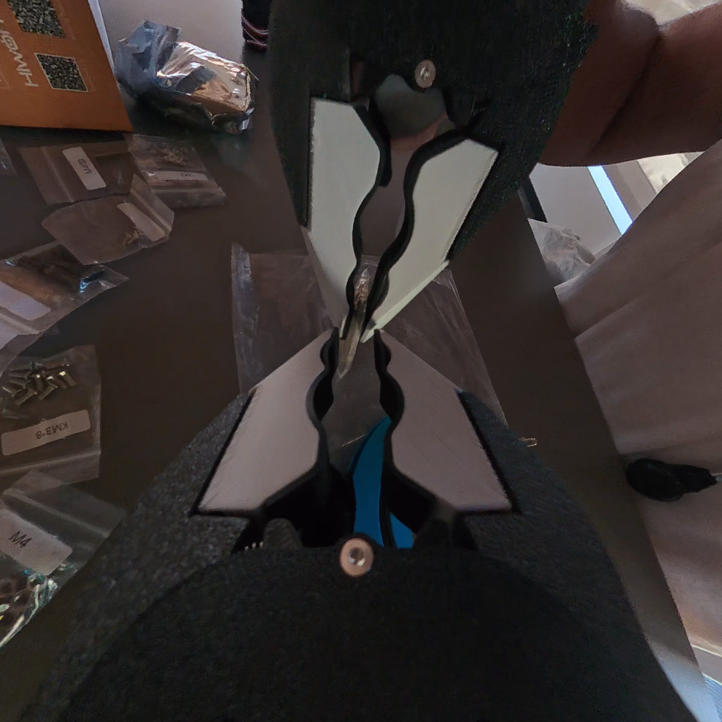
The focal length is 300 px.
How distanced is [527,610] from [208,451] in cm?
7.1

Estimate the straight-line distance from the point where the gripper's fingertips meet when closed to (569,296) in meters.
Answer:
0.26

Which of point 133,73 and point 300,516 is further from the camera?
point 133,73

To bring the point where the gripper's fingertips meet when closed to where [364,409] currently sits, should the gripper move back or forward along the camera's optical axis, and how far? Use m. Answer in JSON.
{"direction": "forward", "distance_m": 0.035}

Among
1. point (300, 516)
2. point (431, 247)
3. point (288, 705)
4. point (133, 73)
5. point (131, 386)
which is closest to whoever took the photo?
point (288, 705)

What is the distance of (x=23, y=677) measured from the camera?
0.355ft

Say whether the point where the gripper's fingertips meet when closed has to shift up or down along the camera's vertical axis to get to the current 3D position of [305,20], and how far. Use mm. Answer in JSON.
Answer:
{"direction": "up", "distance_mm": 79}

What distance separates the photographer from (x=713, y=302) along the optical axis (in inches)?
7.92

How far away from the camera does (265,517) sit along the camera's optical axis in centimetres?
6.3

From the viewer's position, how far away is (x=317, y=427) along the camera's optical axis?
0.08 meters

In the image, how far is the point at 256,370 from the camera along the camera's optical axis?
174mm

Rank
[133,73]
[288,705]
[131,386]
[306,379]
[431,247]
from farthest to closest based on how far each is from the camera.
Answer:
[133,73], [131,386], [431,247], [306,379], [288,705]

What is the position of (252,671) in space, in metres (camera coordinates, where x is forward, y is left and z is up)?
(0.040, 0.014, -0.041)

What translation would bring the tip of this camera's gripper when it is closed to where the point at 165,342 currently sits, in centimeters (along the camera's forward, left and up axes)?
(1.1, 10.5, -0.4)

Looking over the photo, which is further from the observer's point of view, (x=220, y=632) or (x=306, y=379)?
(x=306, y=379)

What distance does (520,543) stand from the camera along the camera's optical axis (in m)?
0.06

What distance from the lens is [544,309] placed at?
282 mm

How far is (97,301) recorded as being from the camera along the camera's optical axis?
0.523ft

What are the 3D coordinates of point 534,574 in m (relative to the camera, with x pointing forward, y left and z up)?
(0.053, -0.030, -0.037)

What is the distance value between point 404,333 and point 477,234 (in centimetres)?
14.7

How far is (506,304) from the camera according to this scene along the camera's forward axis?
0.27 meters

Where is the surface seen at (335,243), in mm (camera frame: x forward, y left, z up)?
(124, 10, 48)

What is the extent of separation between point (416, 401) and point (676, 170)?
182.7 cm

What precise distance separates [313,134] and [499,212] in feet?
0.92

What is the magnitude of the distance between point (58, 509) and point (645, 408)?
361 mm

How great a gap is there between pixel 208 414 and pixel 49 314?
0.277ft
